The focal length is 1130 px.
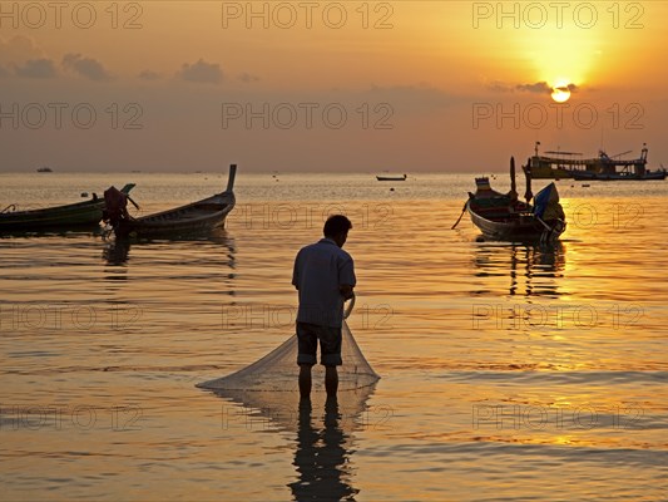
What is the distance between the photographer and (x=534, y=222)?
132 ft

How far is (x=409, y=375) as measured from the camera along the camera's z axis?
13.2 metres

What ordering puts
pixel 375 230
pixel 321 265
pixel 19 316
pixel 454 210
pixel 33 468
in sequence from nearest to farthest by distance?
pixel 33 468 < pixel 321 265 < pixel 19 316 < pixel 375 230 < pixel 454 210

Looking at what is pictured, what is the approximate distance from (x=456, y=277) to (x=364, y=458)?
17.7 m

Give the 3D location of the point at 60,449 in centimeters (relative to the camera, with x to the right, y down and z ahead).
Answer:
(-229, 166, 952)

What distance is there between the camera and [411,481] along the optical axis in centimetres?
864

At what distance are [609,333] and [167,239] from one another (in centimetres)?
2756

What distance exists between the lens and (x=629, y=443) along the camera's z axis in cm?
985

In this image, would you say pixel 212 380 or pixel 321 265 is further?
pixel 212 380

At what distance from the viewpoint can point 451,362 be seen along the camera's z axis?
14.2 meters

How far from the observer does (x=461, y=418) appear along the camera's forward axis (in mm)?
10856

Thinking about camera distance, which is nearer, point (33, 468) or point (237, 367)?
point (33, 468)

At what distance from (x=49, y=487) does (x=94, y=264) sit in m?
23.1

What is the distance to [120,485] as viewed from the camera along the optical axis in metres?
8.48

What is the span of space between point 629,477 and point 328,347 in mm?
3317

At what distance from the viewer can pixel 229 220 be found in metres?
62.7

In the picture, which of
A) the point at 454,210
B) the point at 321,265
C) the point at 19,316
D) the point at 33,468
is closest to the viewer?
the point at 33,468

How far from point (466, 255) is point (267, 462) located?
26.0m

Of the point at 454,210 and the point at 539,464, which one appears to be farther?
the point at 454,210

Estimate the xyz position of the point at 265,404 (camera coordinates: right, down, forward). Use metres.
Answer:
(-0.69, 1.54, 11.41)

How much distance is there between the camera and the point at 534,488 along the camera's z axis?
839 cm

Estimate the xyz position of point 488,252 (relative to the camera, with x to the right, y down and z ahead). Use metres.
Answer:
(4.90, 0.06, 36.02)

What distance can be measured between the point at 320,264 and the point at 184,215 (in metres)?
36.4
